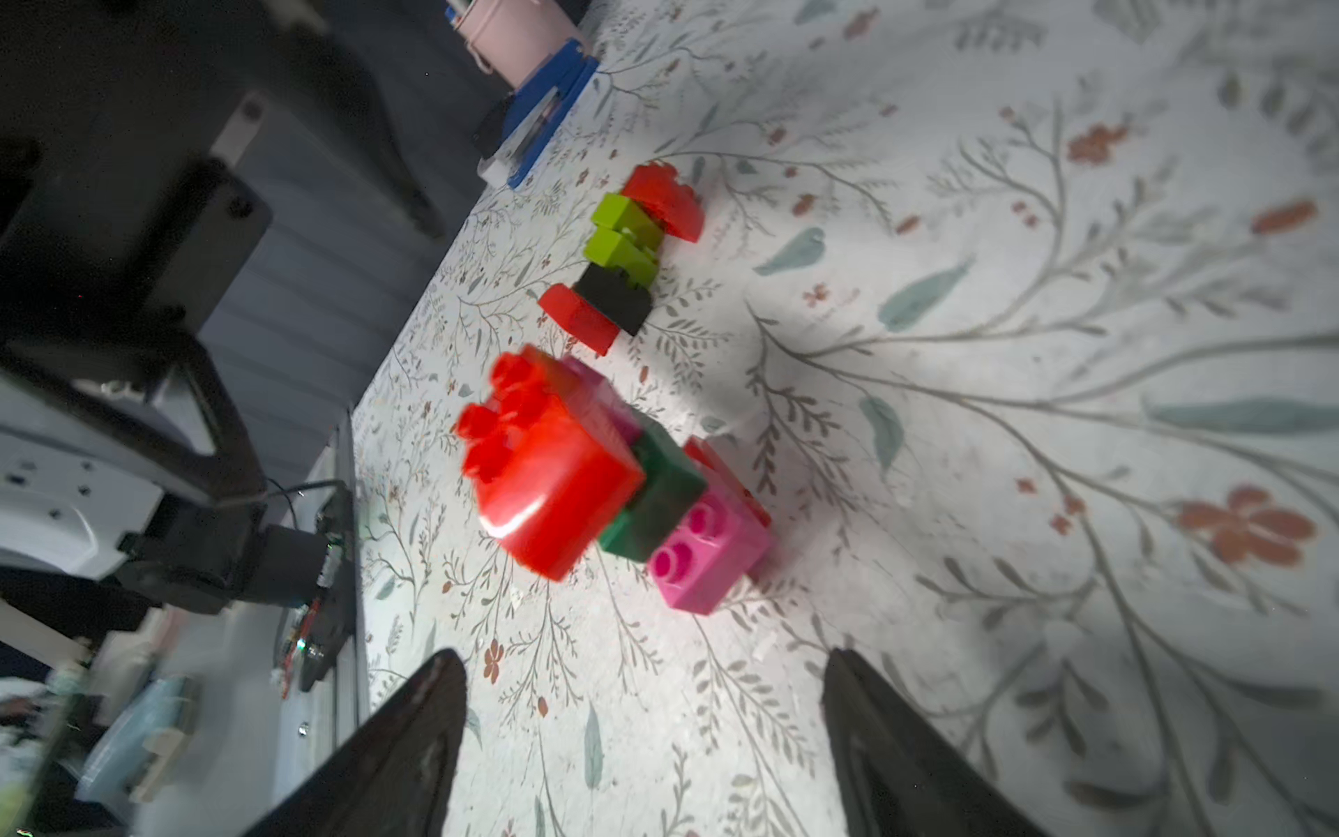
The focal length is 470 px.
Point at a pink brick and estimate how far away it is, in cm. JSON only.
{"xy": [718, 542], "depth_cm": 13.1}
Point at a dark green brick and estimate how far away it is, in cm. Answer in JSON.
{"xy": [653, 513], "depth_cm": 13.0}
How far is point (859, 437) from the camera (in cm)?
15.7
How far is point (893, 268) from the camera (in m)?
0.173
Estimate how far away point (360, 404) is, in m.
0.631
